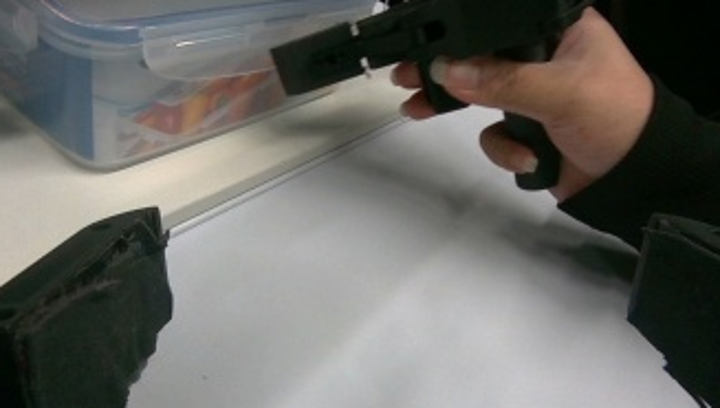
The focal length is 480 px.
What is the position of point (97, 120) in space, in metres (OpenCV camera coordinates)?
(-0.102, -0.033, 0.185)

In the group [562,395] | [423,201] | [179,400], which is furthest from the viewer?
[423,201]

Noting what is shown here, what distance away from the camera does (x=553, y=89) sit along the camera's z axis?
0.207 m

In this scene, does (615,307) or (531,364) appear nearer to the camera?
(531,364)

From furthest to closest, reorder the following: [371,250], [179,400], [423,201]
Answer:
[423,201] → [371,250] → [179,400]

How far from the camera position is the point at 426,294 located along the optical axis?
230 millimetres

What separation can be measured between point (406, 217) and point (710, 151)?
5.80 inches

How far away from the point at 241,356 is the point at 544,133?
176mm

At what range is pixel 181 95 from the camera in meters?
0.207

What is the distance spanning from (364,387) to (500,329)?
3.15 inches

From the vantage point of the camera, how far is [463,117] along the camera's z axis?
397 mm

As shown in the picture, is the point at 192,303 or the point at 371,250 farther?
the point at 371,250

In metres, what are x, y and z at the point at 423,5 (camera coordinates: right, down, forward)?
(0.026, -0.081, 0.197)

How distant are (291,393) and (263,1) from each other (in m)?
0.169

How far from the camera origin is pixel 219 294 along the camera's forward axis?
0.631ft

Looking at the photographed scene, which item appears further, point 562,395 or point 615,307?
point 615,307

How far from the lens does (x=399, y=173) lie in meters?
0.304

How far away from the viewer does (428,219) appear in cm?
27.5

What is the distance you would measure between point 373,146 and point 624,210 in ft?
0.500

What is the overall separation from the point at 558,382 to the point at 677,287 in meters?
0.153

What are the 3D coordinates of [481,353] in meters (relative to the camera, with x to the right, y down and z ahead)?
(0.054, 0.067, 0.211)

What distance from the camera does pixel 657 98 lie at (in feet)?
0.711

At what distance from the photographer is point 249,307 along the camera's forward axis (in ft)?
0.632
